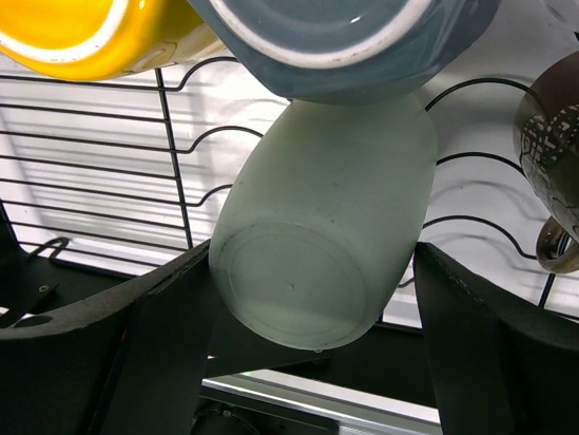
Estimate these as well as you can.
Should the camera swing left or right to carry the glossy yellow mug away from the centre of the view?
=> right
Slicing the image top to bottom at a point between the pale green tumbler and the glossy yellow mug, would the pale green tumbler be in the right or left half?
=> right
